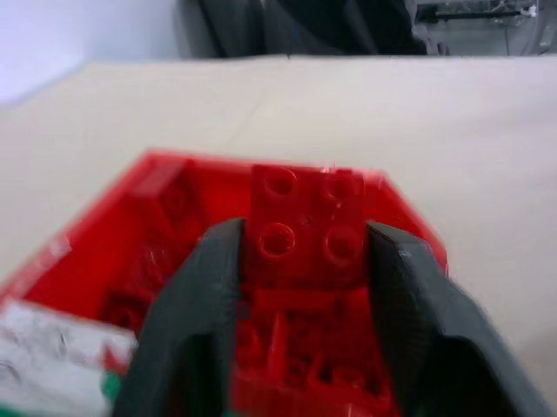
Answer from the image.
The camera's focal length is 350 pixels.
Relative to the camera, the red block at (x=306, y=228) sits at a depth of 9.5 cm.
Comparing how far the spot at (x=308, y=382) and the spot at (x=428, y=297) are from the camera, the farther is the spot at (x=308, y=382).
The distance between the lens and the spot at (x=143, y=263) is 19.9 cm.
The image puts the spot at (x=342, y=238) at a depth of 9.3 cm.
